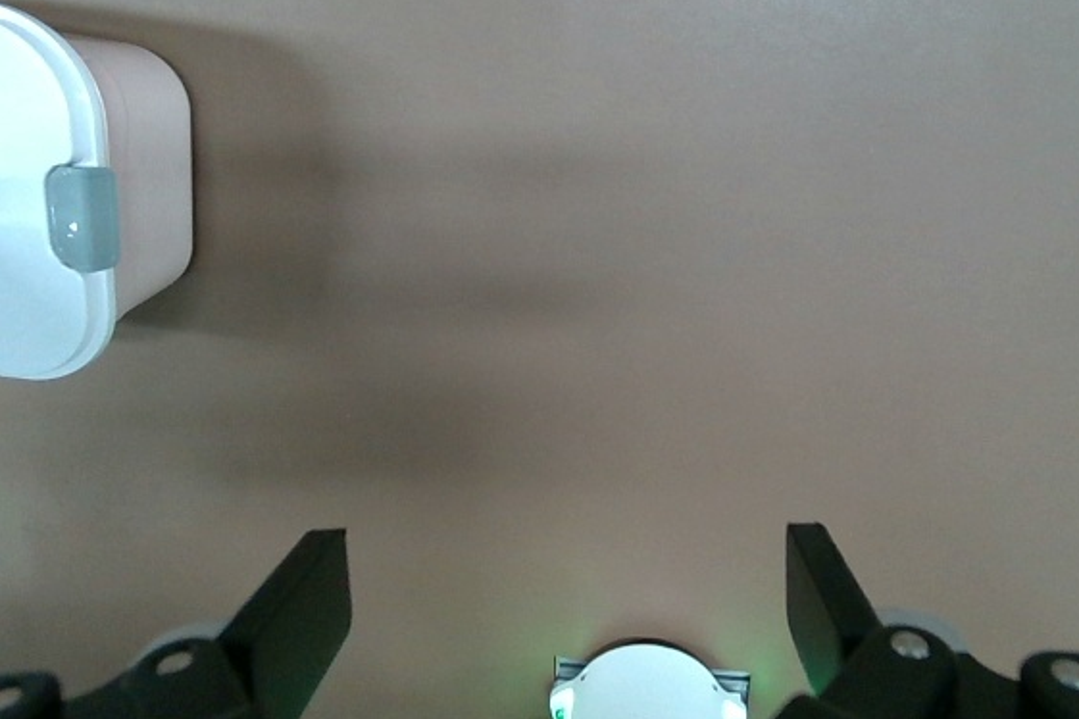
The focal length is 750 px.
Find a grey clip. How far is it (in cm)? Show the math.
Location: (79, 222)
Opposite edges: (78, 166), (88, 272)
Size in the image = sqrt((88 - 78)^2 + (272 - 166)^2) = 106 px
Actual size ≈ 6.4 cm
Depth = focal length * actual size / size in the image = 750 * 6.4 / 106 = 45.3 cm
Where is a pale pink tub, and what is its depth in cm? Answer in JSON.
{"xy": [137, 170], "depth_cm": 49.6}
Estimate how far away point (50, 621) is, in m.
0.740
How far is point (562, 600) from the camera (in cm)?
69.3
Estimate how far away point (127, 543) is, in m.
0.708
